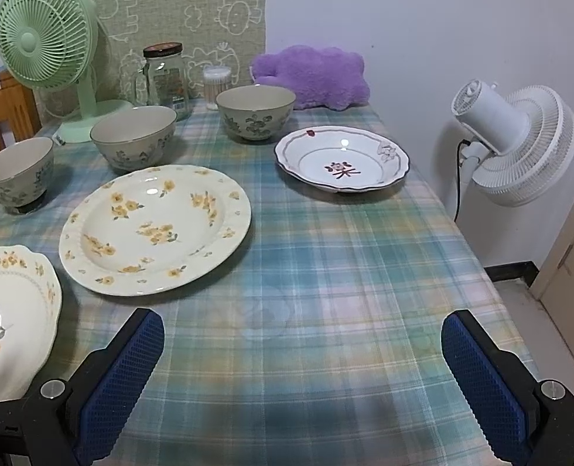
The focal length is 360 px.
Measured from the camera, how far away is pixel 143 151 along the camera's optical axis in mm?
430

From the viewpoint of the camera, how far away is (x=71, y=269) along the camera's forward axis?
0.289m

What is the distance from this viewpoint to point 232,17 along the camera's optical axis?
61.7cm

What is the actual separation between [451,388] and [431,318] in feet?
0.234

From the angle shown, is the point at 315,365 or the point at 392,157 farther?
the point at 392,157

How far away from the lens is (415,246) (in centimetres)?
36.8

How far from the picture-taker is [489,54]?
681mm

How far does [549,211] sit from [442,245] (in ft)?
3.347

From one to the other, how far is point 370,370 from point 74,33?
0.584 meters

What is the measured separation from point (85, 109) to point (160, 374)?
1.852 ft

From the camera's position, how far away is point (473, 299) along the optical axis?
30.7 cm

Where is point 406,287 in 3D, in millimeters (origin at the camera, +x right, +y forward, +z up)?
(112, 325, -52)

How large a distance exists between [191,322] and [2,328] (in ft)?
0.645

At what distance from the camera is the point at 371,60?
0.694 meters

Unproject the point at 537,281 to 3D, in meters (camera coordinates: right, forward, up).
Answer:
(0.976, 1.160, -0.207)

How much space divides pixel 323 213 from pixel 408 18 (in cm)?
52.7

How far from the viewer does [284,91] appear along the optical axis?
1.802 feet

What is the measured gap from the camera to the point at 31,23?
380 mm

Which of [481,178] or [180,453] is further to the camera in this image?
[481,178]

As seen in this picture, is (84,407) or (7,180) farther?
(7,180)

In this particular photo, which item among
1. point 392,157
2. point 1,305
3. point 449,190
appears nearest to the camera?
point 1,305

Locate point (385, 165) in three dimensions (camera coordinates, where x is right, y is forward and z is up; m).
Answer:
(0.134, 0.471, 0.091)

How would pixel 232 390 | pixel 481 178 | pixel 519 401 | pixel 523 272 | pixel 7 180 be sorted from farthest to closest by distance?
pixel 523 272
pixel 481 178
pixel 7 180
pixel 232 390
pixel 519 401
